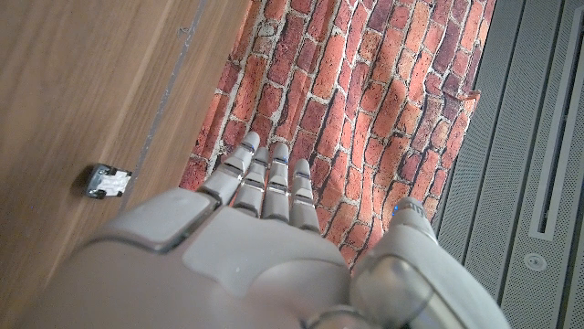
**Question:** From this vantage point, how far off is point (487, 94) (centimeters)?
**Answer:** I'd estimate 135.9 cm.

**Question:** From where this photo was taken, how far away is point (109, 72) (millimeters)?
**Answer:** I'd estimate 191 mm.

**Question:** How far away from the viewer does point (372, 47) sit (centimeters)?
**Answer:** 67.8 cm or so.

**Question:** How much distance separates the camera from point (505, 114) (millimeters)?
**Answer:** I'd estimate 1247 mm.

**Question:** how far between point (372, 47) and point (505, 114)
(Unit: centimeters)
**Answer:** About 117.8 cm.

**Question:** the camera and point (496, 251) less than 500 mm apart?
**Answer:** No

